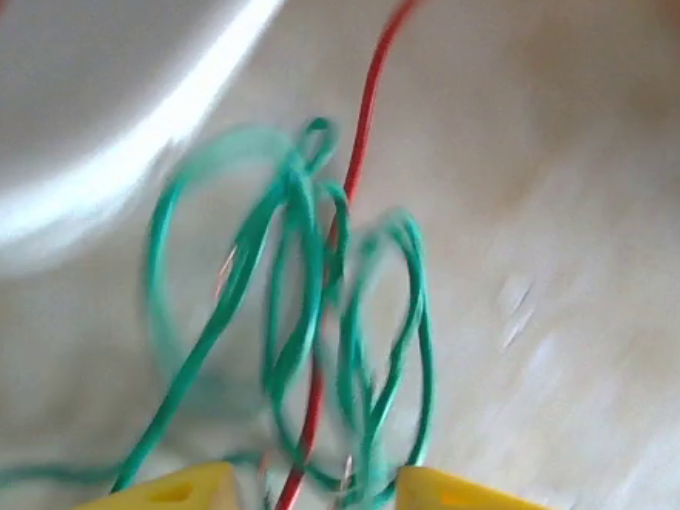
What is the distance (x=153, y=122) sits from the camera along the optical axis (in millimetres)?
149

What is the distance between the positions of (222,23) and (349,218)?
61mm

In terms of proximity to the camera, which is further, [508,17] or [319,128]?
[508,17]

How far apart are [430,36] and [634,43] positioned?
0.073 m

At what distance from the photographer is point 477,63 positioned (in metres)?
0.185

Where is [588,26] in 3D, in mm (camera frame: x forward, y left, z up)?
(201, -80, 74)

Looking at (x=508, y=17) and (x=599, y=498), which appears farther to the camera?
(x=508, y=17)

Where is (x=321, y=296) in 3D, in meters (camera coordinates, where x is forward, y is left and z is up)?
(0.151, 0.005, -0.010)

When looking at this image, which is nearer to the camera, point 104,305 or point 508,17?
point 104,305

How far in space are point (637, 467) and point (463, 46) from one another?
0.422 ft

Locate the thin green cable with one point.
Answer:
(293, 231)

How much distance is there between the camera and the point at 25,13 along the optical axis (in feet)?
0.483

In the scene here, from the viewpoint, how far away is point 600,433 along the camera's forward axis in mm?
164

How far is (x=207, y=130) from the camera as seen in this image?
15.5cm

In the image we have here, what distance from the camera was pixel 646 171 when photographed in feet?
0.629

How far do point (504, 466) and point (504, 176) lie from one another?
3.14 inches

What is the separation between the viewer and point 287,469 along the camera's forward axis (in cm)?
13.9

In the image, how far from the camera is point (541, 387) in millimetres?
163
